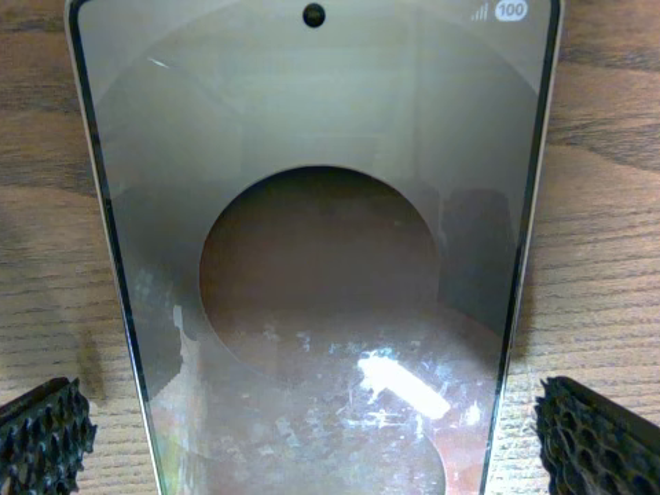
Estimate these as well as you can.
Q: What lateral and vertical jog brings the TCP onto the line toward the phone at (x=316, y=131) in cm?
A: 0.2 centimeters to the right; 5.7 centimeters up
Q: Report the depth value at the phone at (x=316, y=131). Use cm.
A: about 7.4 centimeters
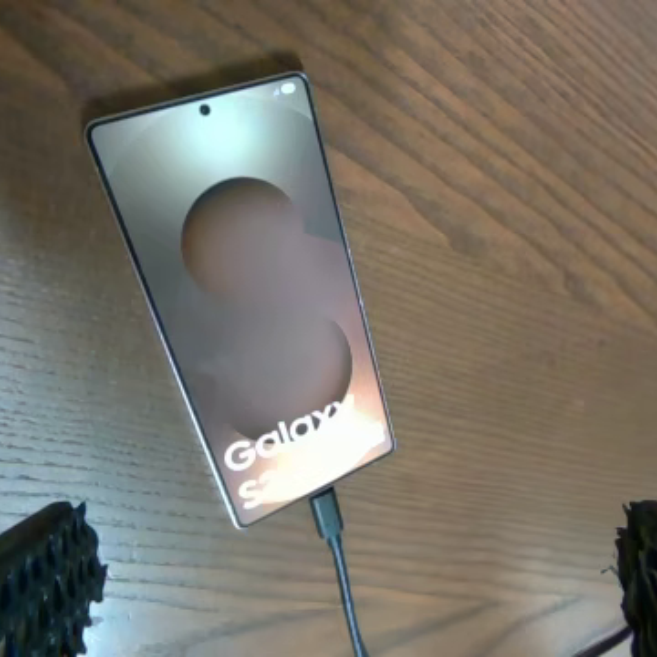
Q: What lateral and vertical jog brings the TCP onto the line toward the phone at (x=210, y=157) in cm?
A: 4.7 centimeters to the left; 3.7 centimeters up
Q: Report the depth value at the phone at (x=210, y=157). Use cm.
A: about 19.7 centimeters
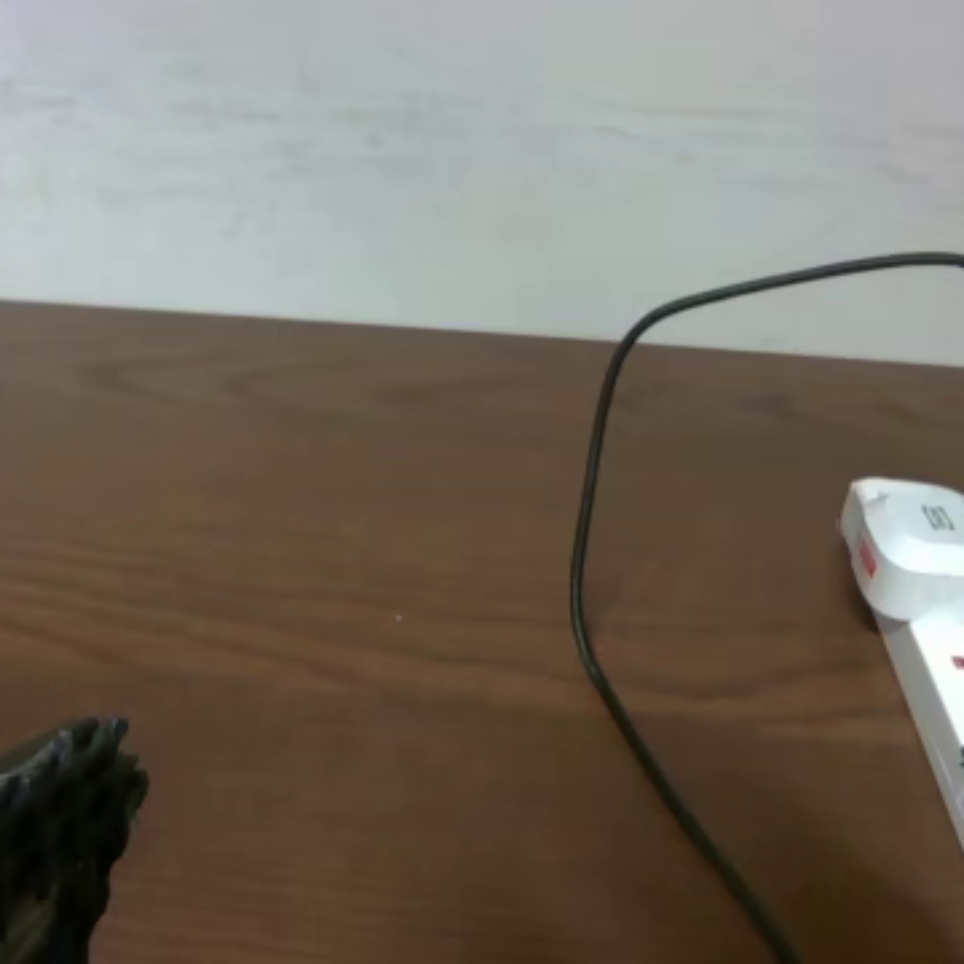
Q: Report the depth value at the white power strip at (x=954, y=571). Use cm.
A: about 31.9 centimeters
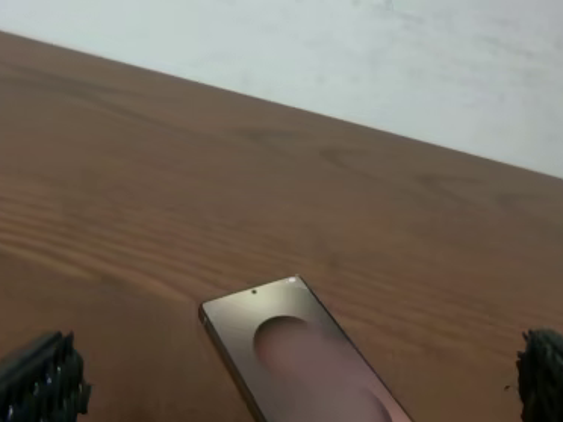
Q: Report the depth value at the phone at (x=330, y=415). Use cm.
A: about 26.3 centimeters
